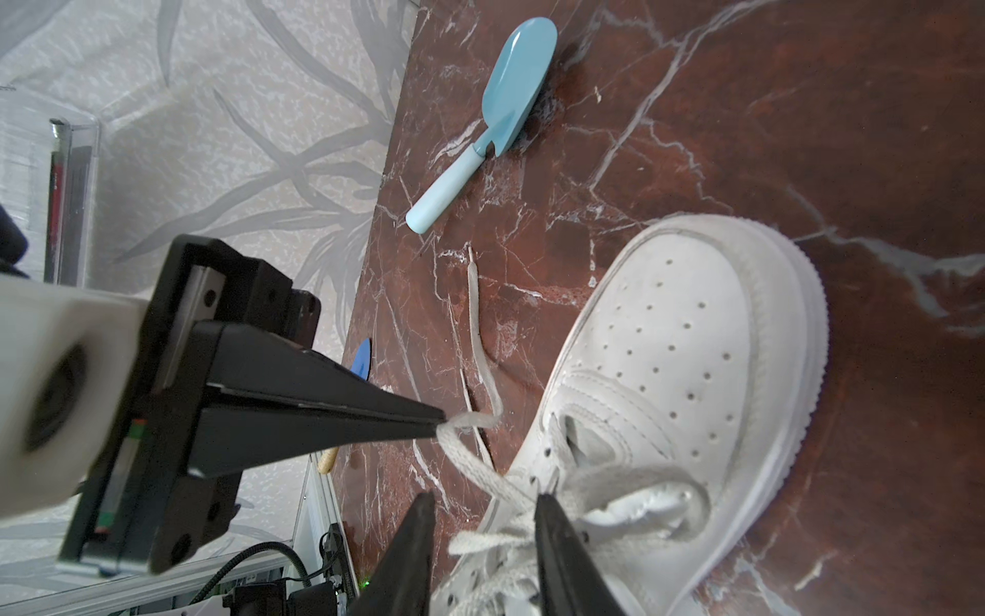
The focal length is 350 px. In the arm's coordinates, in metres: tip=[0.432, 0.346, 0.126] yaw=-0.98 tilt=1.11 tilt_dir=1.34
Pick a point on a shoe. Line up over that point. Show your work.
Shoe: pixel (668, 430)
Where the gripper would land: (564, 489)
Gap right in the image: about 0.030 m
Gap up in the image: about 0.018 m
Image right, in the arm's axes = (cos(yaw), sin(yaw)) = (cos(-0.98), sin(-0.98)) = (0.557, -0.830)
Image up, in the arm's axes = (-sin(yaw), cos(yaw)) = (0.830, 0.557)
Move = gap right * image right + gap up * image up = 0.030 * (0.557, -0.830) + 0.018 * (0.830, 0.557) = (0.032, -0.015) m
Goal = tip + move = (0.432, 0.346) + (0.032, -0.015) = (0.464, 0.331) m
Length of the move = sqrt(0.032^2 + (-0.015)^2) = 0.035 m
Lined up before the move (within 0.02 m)? 0.035 >= 0.02, so no
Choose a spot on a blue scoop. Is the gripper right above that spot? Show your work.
Blue scoop: pixel (514, 84)
Where the gripper would land: (564, 489)
Gap right in the image: about -0.075 m
Gap up in the image: about 0.250 m
Image right, in the arm's axes = (cos(yaw), sin(yaw)) = (cos(-0.98), sin(-0.98)) = (0.557, -0.830)
Image up, in the arm's axes = (-sin(yaw), cos(yaw)) = (0.830, 0.557)
Move = gap right * image right + gap up * image up = -0.075 * (0.557, -0.830) + 0.250 * (0.830, 0.557) = (0.166, 0.202) m
Goal = tip + move = (0.432, 0.346) + (0.166, 0.202) = (0.598, 0.548) m
Length of the move = sqrt(0.166^2 + 0.202^2) = 0.261 m
Lined up (within 0.02 m)? 0.261 >= 0.02, so no
